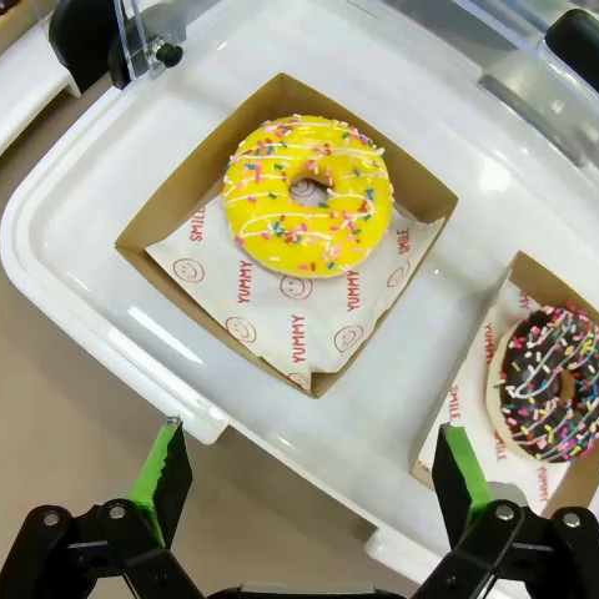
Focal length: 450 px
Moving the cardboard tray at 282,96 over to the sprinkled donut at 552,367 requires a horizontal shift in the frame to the right.
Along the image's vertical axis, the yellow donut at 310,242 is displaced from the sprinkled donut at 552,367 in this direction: up.
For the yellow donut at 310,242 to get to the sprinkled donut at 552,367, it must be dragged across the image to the right.
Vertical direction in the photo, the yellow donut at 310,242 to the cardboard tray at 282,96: up.
